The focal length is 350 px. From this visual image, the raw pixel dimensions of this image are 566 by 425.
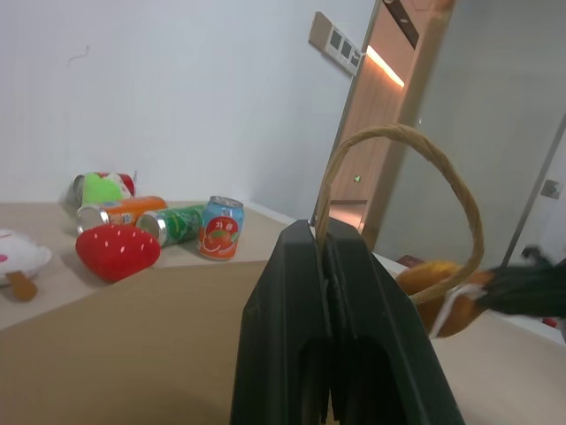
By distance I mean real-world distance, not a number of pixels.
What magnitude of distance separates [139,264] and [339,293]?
1.235 ft

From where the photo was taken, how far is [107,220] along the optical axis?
45.7 cm

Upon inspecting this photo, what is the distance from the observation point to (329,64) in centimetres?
115.1

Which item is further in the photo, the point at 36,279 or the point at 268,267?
the point at 36,279

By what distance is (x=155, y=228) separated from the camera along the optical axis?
0.490 meters

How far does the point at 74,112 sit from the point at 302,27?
672 millimetres

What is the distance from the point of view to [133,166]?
0.682 m

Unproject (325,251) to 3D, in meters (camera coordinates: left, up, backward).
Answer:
(-0.009, -0.008, -0.074)

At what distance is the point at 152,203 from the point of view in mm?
559

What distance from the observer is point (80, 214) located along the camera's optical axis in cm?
46.6

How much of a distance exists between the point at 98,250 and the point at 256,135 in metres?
0.645

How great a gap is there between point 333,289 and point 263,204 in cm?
103.4

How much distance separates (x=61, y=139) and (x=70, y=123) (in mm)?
30

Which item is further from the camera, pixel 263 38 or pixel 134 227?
pixel 263 38

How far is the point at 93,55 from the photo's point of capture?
0.561 metres

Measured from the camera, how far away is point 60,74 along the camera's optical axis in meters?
0.532

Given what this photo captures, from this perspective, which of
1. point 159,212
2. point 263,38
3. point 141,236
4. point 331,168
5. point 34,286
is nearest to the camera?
point 331,168

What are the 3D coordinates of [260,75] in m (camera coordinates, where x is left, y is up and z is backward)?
(0.061, 0.351, -0.897)

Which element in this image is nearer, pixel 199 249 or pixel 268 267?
pixel 268 267

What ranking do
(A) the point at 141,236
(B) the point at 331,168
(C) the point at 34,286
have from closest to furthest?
(B) the point at 331,168 → (C) the point at 34,286 → (A) the point at 141,236

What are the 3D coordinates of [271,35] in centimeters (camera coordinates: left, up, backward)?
(3.1, 44.9, -88.6)

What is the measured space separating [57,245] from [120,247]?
12.2 centimetres

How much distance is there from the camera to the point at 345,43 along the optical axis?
1.185 meters
